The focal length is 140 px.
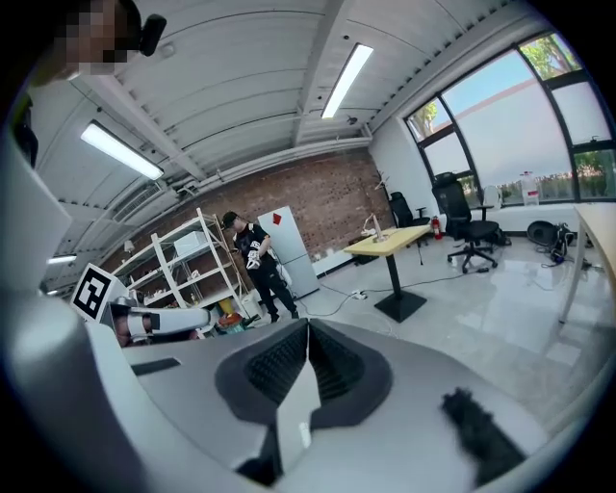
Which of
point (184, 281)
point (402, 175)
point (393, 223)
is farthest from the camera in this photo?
point (393, 223)

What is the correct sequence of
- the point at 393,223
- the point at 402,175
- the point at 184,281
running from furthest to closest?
the point at 393,223 > the point at 402,175 > the point at 184,281

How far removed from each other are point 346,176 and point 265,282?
9.356ft

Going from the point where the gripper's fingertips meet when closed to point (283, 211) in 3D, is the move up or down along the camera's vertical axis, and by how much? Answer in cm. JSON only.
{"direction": "up", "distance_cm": 61.8}

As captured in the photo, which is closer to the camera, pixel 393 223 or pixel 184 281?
pixel 184 281

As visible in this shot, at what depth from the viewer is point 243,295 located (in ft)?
8.24

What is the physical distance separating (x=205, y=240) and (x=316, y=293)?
2.09m

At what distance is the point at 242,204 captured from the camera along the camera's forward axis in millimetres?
2605

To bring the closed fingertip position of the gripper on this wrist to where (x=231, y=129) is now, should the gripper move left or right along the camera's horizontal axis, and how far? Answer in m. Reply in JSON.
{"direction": "left", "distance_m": 1.190}

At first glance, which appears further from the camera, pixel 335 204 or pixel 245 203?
pixel 335 204

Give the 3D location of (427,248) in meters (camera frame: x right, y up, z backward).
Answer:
(2.085, -0.032, -2.191)

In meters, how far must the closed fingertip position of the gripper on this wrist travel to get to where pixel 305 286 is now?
2.35

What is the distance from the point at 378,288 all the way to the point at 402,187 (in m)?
2.51

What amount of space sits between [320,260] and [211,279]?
229.1 cm

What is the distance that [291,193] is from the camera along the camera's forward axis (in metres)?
2.82

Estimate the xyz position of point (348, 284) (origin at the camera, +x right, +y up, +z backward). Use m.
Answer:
(0.593, -0.601, -2.236)

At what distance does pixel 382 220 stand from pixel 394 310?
2.66 metres

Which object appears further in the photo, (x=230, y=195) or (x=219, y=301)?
(x=230, y=195)

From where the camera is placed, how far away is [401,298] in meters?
1.29

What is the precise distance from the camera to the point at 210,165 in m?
2.17

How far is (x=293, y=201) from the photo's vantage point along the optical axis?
9.310 feet

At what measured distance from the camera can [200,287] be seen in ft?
8.02

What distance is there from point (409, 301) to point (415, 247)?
1686mm

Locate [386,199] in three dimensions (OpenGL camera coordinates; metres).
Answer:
(1.918, 1.221, -3.381)

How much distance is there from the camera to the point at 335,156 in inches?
119.09

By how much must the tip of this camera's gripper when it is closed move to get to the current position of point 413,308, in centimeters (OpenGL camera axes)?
(98.0, -53.8, -105.1)

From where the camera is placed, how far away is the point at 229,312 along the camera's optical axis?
7.345 feet
